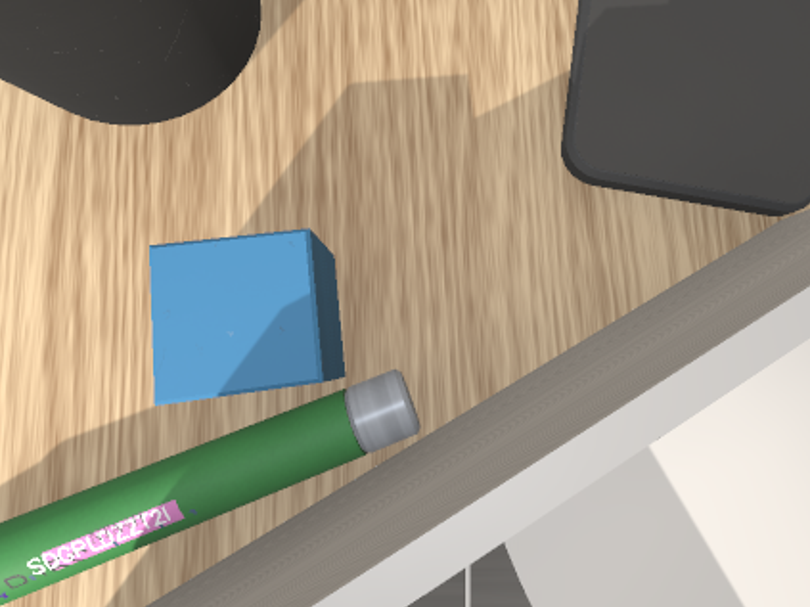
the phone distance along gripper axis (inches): 2.4
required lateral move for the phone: right
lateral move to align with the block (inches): left 1.6
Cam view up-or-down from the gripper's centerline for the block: up
